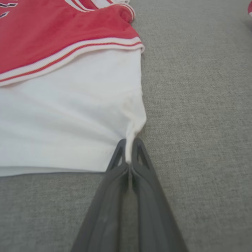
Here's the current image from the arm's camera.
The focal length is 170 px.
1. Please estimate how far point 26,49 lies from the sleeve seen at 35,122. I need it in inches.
I get 3.3 in.
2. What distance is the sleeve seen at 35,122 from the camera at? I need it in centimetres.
Depth: 11.5 cm.
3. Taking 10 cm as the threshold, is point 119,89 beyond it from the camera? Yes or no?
yes
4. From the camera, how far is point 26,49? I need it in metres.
About 0.159 m from the camera.
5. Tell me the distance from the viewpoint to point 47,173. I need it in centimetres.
Looks like 9.7 cm.
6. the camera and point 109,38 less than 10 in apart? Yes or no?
yes
